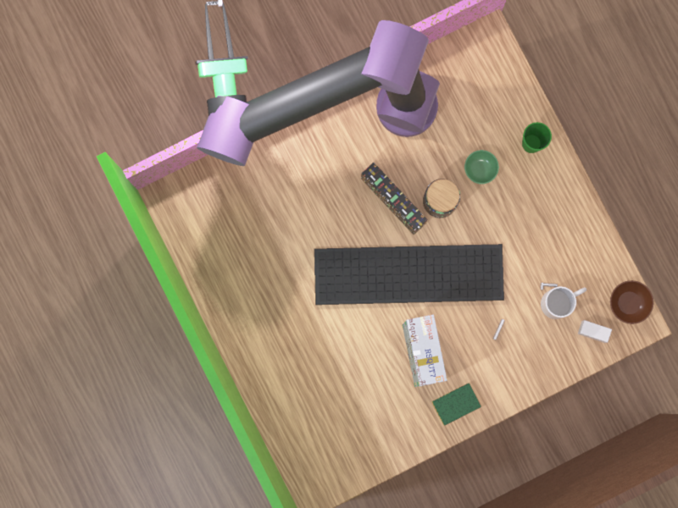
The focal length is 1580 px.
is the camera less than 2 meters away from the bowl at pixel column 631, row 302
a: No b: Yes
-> a
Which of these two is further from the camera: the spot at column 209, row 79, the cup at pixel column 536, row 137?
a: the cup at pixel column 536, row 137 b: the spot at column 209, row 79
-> b
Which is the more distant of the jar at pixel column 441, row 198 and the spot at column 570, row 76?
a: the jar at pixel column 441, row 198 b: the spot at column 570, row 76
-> b
